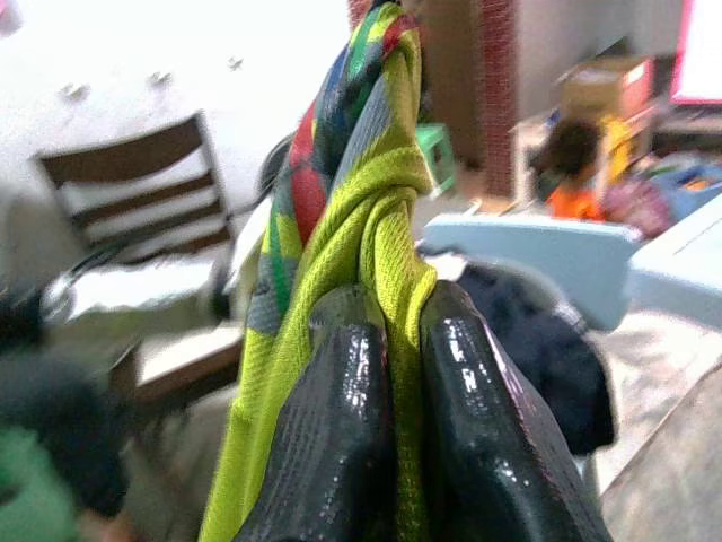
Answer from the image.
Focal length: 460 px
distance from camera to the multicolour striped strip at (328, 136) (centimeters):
11.2
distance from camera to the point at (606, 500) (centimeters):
94.8
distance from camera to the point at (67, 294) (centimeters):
34.2
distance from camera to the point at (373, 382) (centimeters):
6.3
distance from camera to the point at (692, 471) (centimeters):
96.9
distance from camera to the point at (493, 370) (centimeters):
6.3
